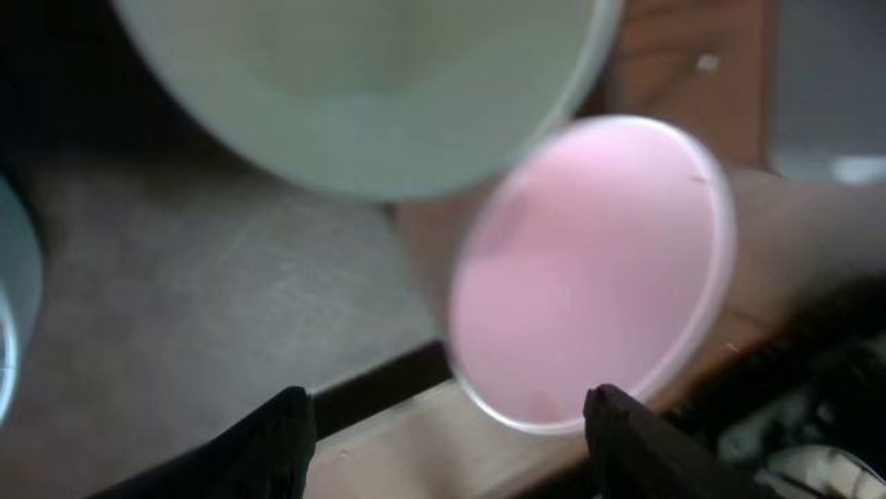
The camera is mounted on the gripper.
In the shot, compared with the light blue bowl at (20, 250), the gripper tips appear lower.
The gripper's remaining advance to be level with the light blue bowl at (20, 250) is 37 millimeters.
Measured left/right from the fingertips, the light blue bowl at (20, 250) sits 115 millimeters to the left.
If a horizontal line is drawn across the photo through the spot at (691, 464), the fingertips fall above it.
